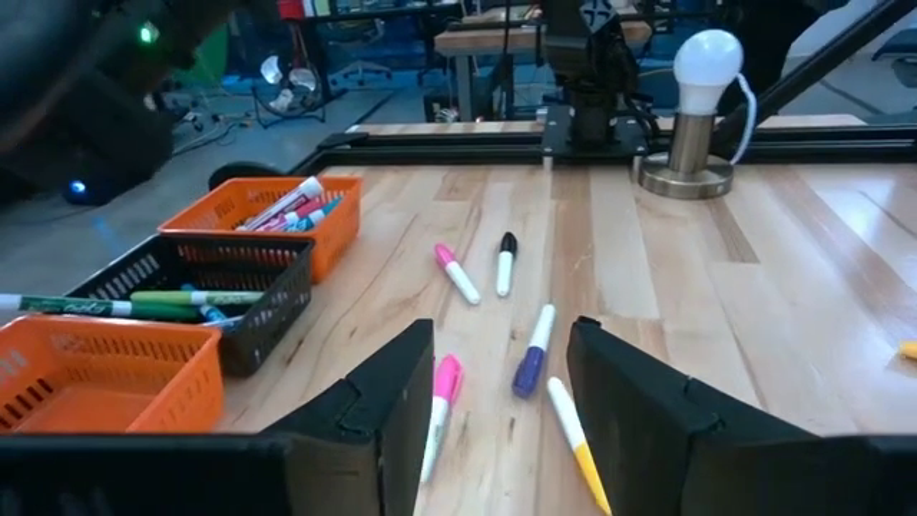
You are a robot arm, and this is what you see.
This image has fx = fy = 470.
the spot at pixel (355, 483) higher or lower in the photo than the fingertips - lower
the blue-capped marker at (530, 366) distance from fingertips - 0.186 m
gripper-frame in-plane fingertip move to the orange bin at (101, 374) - left: 0.250 m; down: 0.119 m
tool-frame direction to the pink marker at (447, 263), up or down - down
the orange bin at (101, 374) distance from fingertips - 0.321 m
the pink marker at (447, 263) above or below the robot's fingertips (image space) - above
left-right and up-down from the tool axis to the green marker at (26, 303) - left: 0.309 m; down: 0.078 m
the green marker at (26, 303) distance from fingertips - 0.370 m
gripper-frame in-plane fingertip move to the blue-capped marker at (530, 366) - right: 0.032 m; down: 0.103 m
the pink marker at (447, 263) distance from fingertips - 0.288 m
